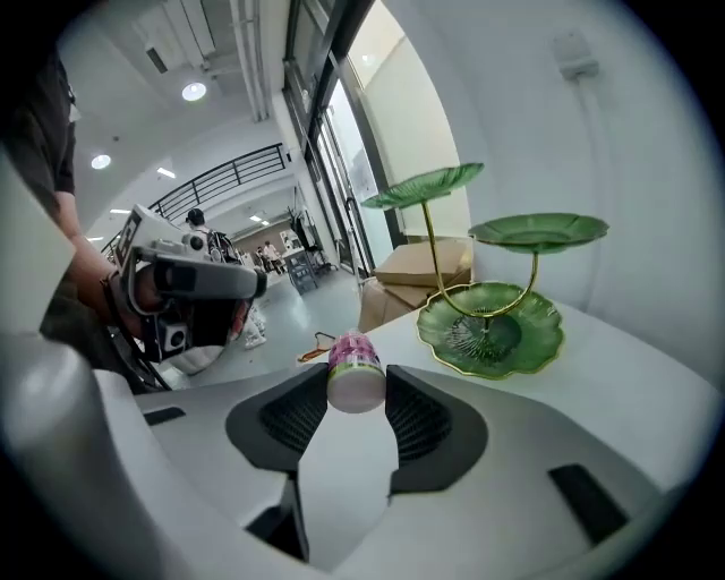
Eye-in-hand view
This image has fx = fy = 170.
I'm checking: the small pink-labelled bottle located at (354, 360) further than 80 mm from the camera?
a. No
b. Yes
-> b. Yes
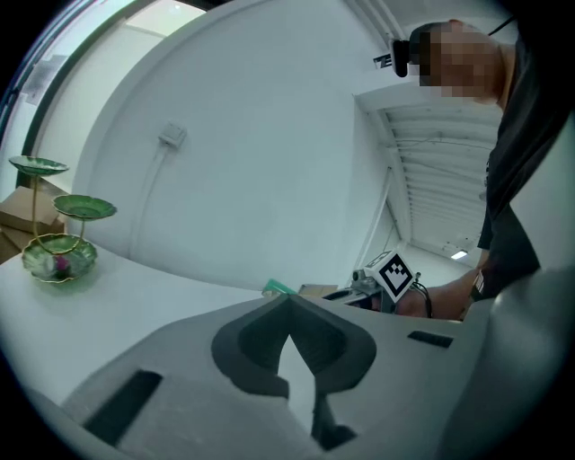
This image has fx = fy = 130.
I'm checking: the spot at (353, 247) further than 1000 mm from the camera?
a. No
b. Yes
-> b. Yes
